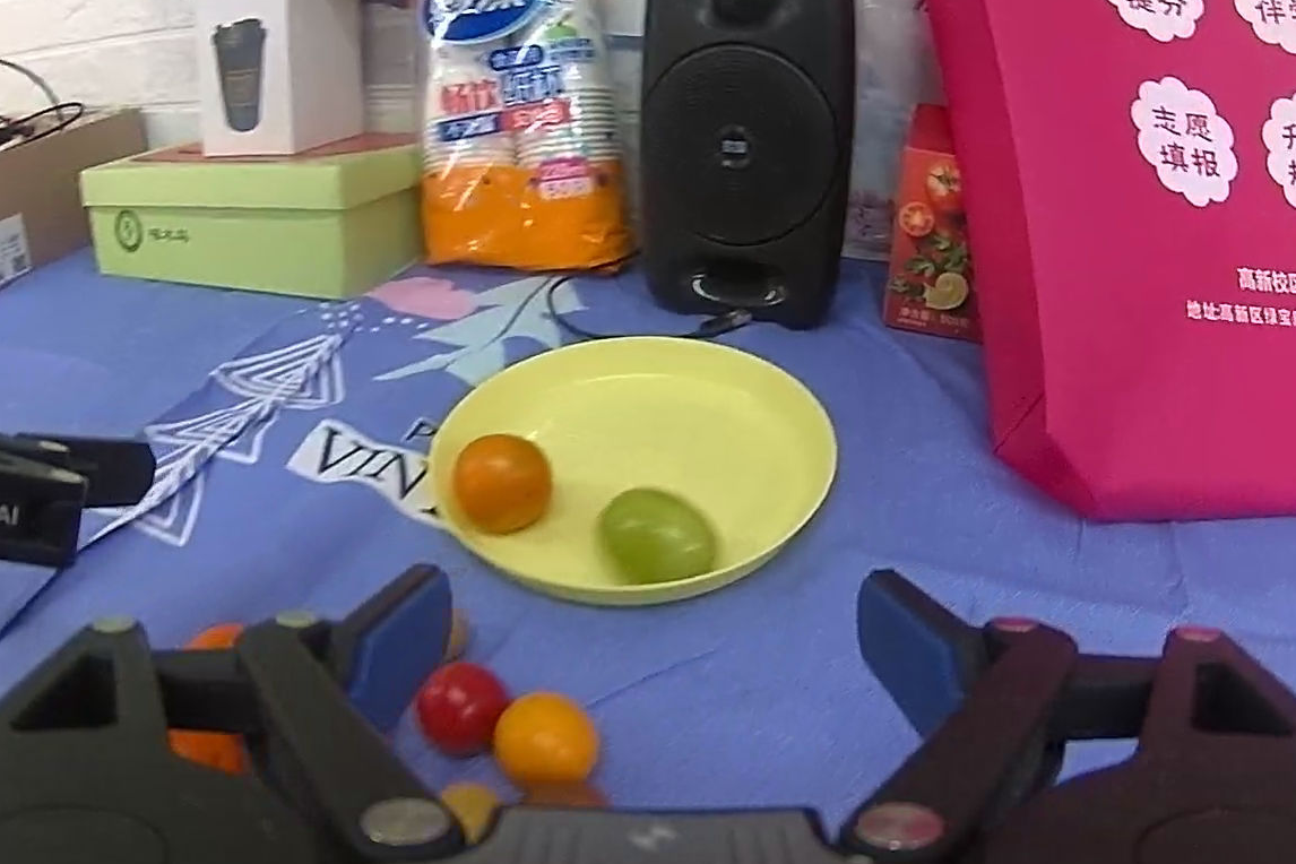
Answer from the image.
(1) Is the green fruit at <656, 540> or the black speaker longer in real life?
Solution: black speaker
(2) The red fruit at <461, 703> is the target. Which way does the green fruit at <656, 540> have to move in the image to reach it, right or left?
Solution: left
(3) The pink bag at <1191, 95>: which way does the green fruit at <656, 540> have to move to get there, right or left?
Solution: right
(4) Destination is the green fruit at <656, 540>. Moving the black speaker there: closer to the camera or farther from the camera?
Solution: closer
(5) Against the red fruit at <461, 703>, is the green fruit at <656, 540> down or up in the picture?
Solution: up
(6) The pink bag at <1191, 95> won't move. To reach it, does the red fruit at <461, 703> go up or down in the image?
Solution: up
(7) vertically in the picture, does the black speaker go down or up to reach the green fruit at <656, 540>?
Solution: down
